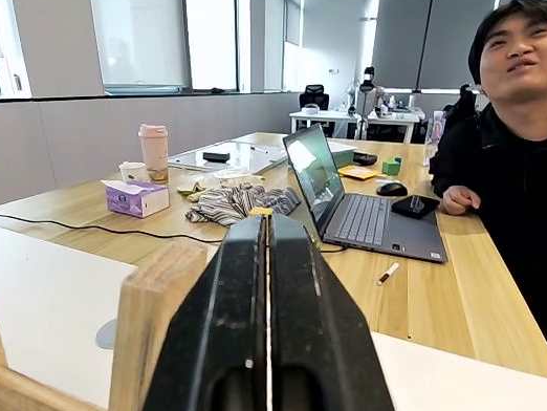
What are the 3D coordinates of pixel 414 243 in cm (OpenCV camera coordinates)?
(30.7, 8.4, 70.4)

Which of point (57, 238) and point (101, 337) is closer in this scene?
point (101, 337)

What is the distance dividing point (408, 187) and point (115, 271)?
0.99 m

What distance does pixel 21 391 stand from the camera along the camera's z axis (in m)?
0.17

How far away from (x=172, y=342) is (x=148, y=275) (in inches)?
2.81

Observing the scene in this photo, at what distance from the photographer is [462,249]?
713mm

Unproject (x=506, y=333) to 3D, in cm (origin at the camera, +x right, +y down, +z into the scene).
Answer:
(33.3, 18.4, 46.1)

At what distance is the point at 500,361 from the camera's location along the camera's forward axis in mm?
415

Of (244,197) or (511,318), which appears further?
(244,197)

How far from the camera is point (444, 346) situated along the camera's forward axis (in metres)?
0.43

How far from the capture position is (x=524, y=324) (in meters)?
0.48

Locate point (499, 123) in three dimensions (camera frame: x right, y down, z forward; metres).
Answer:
(0.556, -0.202, 0.812)

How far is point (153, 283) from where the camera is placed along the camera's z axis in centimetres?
11.8

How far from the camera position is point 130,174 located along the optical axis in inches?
39.03

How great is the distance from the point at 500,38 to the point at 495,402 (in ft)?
2.47

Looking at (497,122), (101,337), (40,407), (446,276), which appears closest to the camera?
(40,407)

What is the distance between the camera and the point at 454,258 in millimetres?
669

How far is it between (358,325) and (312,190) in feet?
2.32

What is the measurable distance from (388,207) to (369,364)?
93.2cm

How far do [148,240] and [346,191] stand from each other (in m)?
0.67

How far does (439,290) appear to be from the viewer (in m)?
0.56

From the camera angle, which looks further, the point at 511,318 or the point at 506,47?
the point at 506,47

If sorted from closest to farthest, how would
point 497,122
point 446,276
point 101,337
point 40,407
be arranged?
point 40,407
point 101,337
point 446,276
point 497,122
